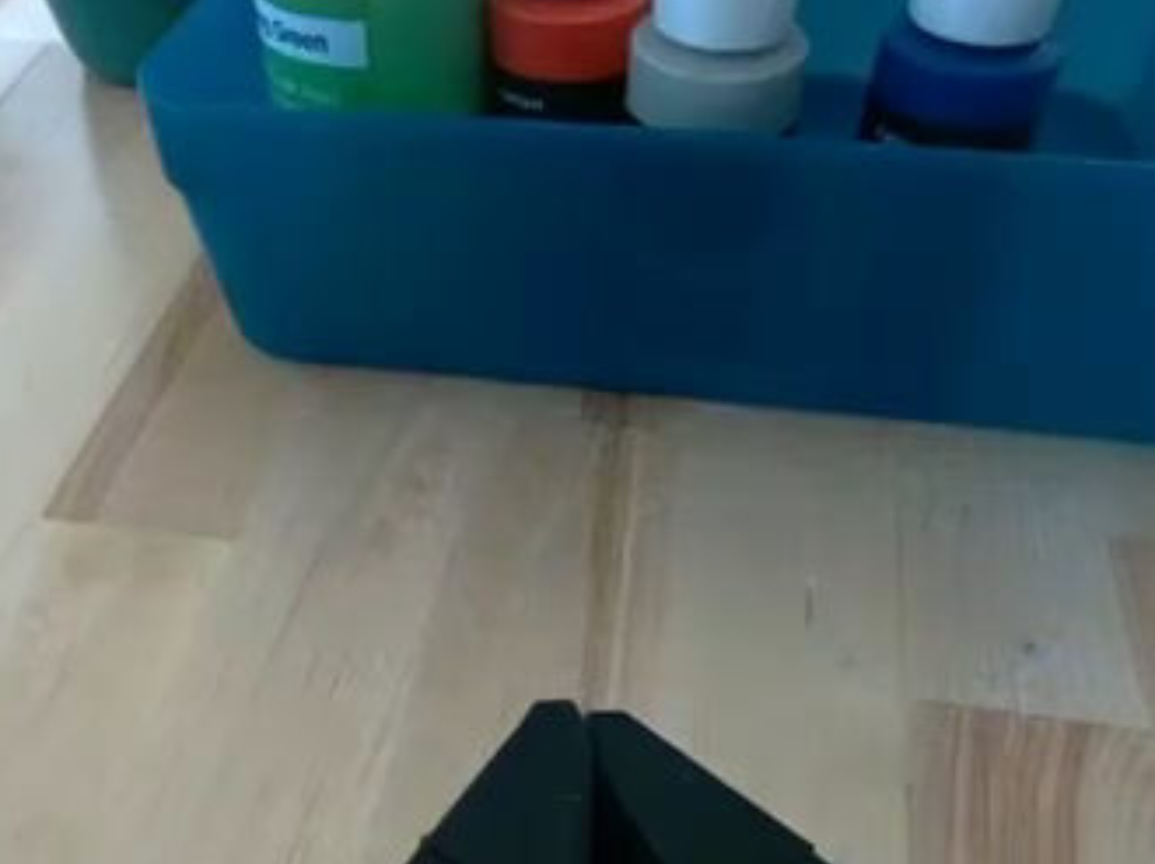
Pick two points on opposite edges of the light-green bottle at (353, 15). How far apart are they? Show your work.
True span ~ 4.4 cm
Endpoints: (260, 15), (481, 15)
Span in the image = 481 - 260 = 221 px
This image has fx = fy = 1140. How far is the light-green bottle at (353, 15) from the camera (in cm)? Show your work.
Depth = focal length * true span / span in the image = 1140 * 4.4 / 221 = 22.7 cm
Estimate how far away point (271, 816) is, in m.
0.193
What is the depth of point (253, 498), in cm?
24.4
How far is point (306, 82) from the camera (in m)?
0.225
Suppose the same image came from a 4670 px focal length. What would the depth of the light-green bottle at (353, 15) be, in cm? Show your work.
Depth = focal length * true span / span in the image = 4670 * 4.4 / 221 = 93.0 cm
